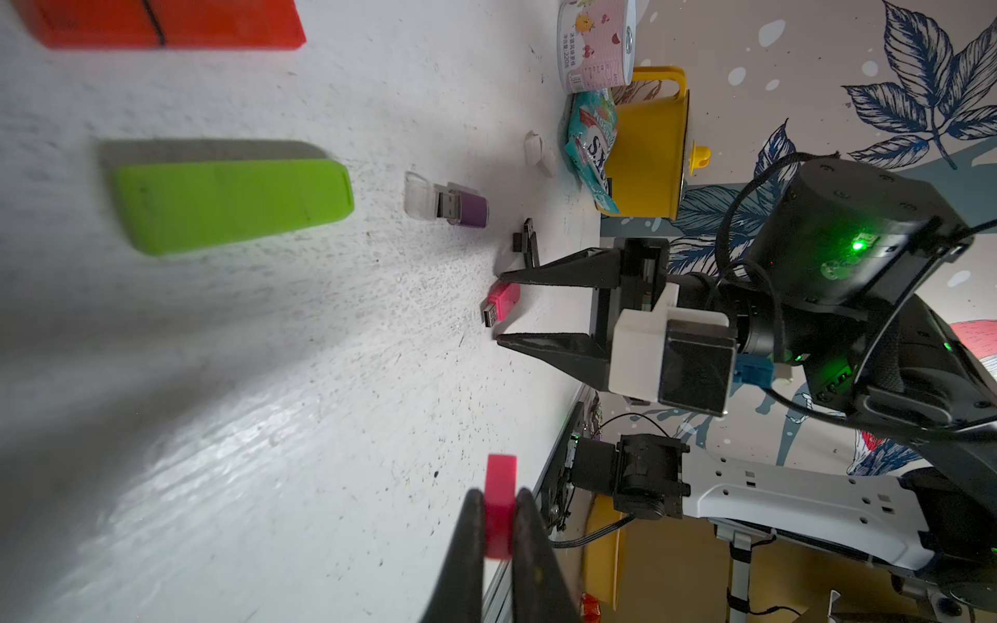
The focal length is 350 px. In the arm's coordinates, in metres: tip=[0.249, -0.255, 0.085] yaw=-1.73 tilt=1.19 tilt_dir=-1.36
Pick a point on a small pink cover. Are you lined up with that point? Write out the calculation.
Small pink cover: pixel (500, 481)
Going straight down, the gripper lands at: (315, 449)
Gap right in the image ≈ 0.000 m
Gap up in the image ≈ 0.006 m (as if seen from straight overhead; perspective puts the point's pixel below the landing spot)
Image right, in the arm's axes = (cos(yaw), sin(yaw)) = (cos(-1.73), sin(-1.73)) = (-0.159, -0.987)
Image up, in the arm's axes = (-sin(yaw), cos(yaw)) = (0.987, -0.159)
Move = gap right * image right + gap up * image up = 0.000 * (-0.159, -0.987) + 0.006 * (0.987, -0.159) = (0.006, -0.001) m
Goal = tip + move = (0.249, -0.255) + (0.006, -0.001) = (0.255, -0.256) m
Length of the move = sqrt(0.006^2 + (-0.001)^2) = 0.006 m
Lined up (within 0.02 m)? 0.006 < 0.02, so yes
